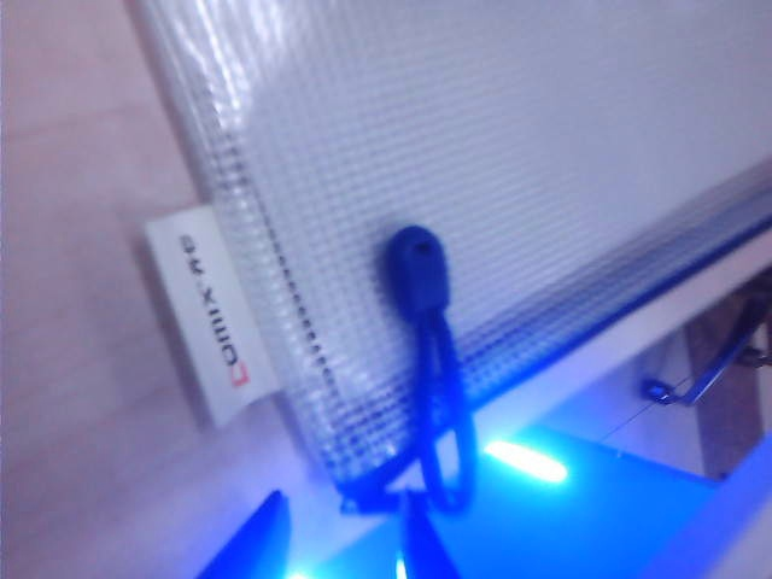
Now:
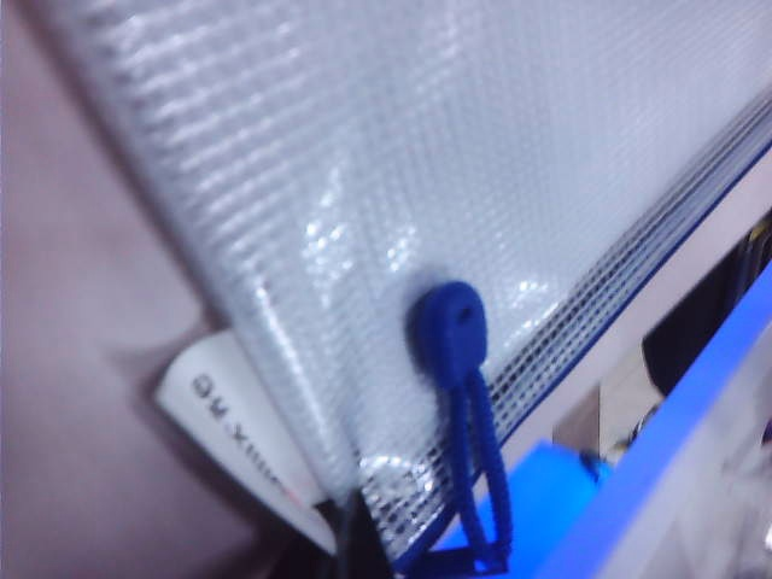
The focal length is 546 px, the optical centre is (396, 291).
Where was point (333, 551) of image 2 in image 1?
on the gripper
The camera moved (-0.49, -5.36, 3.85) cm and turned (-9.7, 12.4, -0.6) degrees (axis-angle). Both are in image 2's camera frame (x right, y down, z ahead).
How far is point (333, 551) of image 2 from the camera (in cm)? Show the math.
Same point in image 1: it moves with the camera, so can't triangulate
Estimated depth ~ 8.3 cm
